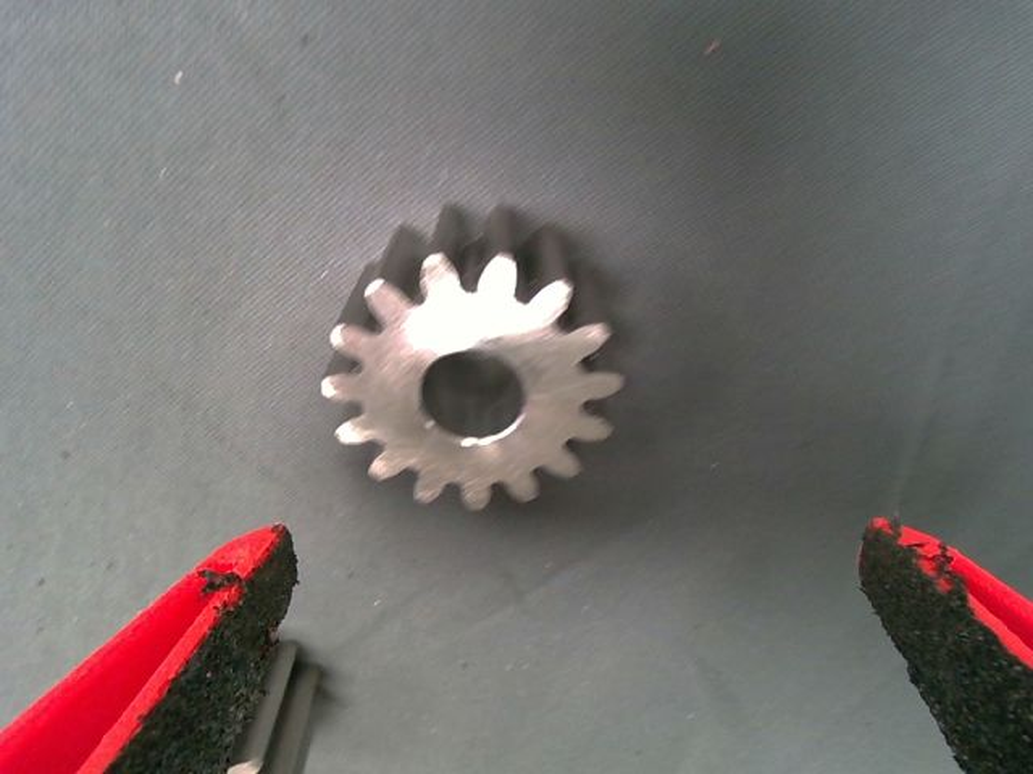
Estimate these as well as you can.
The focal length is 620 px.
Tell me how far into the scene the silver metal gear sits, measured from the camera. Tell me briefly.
Close to 99 mm.

